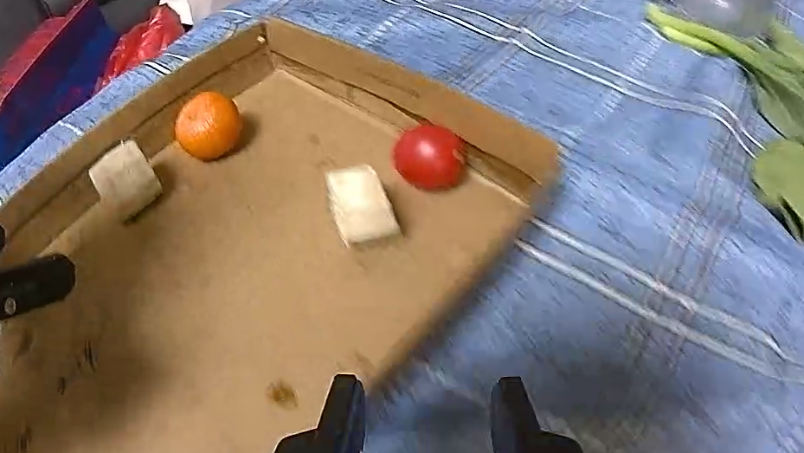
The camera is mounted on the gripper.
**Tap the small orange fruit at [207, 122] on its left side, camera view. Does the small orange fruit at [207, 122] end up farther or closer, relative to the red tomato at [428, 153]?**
Closer

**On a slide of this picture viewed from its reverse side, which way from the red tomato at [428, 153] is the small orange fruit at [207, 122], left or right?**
Right

